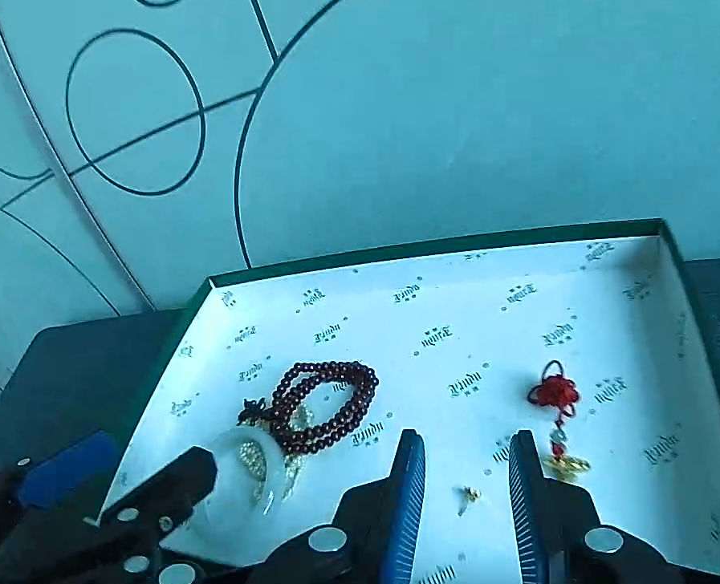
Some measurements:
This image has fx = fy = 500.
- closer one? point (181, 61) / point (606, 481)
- That's point (606, 481).
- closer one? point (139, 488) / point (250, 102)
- That's point (139, 488).
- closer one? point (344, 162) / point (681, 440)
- That's point (681, 440).
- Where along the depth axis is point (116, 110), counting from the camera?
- Estimated at 35.3 cm.
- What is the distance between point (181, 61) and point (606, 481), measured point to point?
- Close to 36.9 cm.
